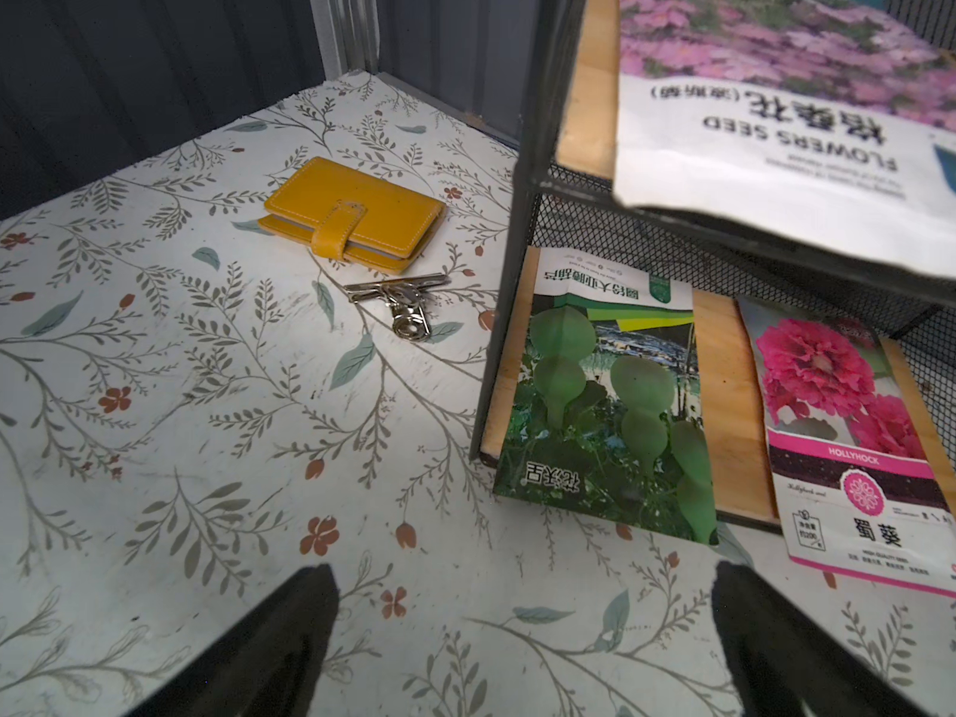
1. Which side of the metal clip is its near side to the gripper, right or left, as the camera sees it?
right
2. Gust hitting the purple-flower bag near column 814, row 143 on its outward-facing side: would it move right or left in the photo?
left
